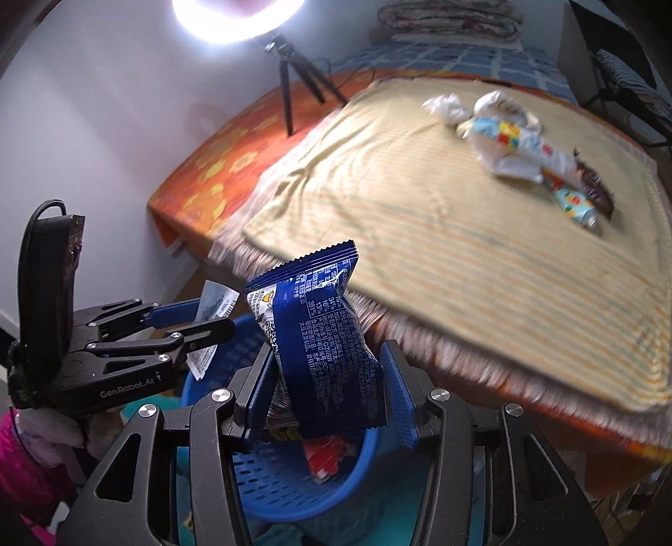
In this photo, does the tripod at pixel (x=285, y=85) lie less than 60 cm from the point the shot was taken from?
Yes.
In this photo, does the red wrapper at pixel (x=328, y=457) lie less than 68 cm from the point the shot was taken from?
Yes.
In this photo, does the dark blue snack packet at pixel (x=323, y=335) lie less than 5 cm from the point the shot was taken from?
No.
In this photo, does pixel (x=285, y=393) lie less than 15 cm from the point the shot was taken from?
Yes.
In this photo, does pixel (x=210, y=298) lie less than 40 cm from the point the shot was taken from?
Yes.
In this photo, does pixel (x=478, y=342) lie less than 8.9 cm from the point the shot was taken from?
No.
